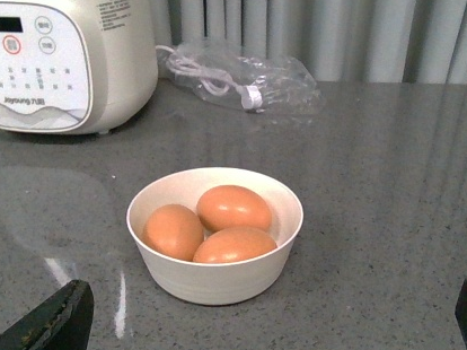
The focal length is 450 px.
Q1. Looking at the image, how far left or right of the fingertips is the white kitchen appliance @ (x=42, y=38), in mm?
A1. 190 to the left

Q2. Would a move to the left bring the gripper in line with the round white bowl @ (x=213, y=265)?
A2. yes

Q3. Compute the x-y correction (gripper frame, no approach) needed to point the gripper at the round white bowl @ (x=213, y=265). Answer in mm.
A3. 18 to the left and 96 down

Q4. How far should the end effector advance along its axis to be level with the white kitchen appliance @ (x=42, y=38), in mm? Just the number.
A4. 370

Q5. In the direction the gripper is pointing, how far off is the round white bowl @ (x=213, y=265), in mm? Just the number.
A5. 126

